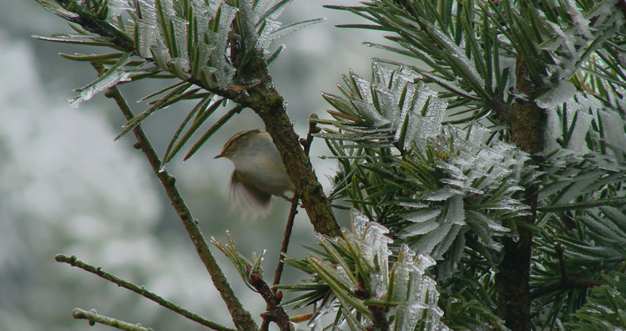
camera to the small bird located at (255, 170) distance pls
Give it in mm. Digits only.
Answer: 413
